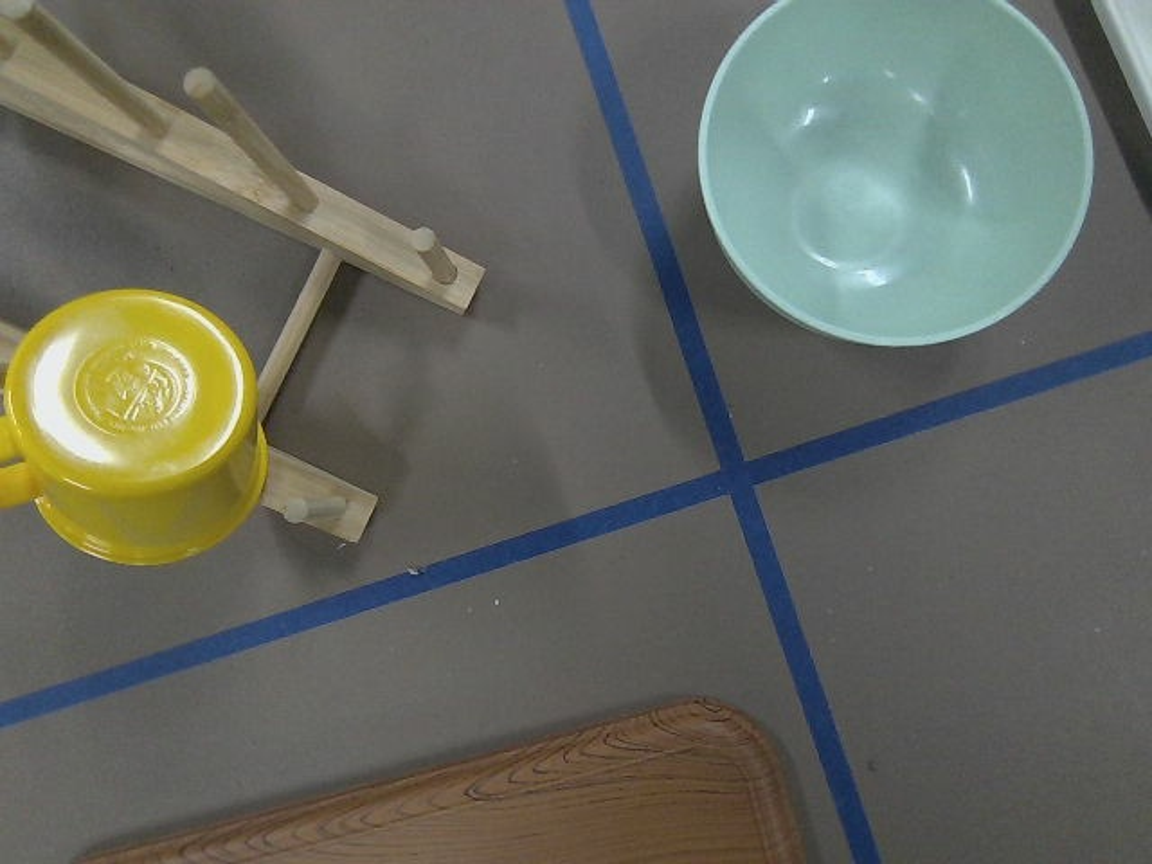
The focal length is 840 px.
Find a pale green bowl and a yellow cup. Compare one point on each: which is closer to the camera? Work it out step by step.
Pale green bowl: at (893, 164), depth ≈ 32.7 cm
Yellow cup: at (135, 427), depth ≈ 23.7 cm
Depths: 23.7 < 32.7
Closer: yellow cup
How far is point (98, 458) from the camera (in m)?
0.232
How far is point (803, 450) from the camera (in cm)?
33.6
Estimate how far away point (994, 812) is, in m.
0.325
